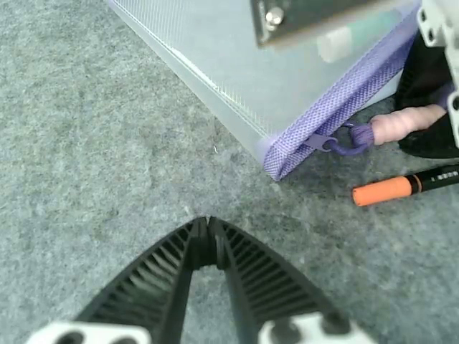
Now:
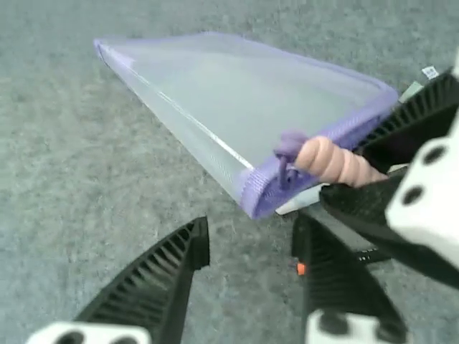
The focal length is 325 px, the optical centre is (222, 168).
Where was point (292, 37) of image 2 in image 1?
out of view
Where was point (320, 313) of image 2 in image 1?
on the gripper
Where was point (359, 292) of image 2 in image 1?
on the gripper
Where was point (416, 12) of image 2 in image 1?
out of view
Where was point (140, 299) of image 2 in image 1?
on the gripper
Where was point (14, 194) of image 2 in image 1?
out of view
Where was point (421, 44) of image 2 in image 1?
out of view
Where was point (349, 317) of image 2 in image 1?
on the gripper
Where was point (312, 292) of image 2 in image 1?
on the gripper
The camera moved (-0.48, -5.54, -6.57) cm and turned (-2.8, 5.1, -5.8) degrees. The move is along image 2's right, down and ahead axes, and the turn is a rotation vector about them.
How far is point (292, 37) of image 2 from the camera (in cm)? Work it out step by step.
In image 1: out of view, so can't triangulate
Depth by eye ≈ 26.4 cm
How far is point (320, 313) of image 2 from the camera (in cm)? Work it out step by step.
In image 1: it moves with the camera, so can't triangulate
Depth by eye ≈ 8.0 cm
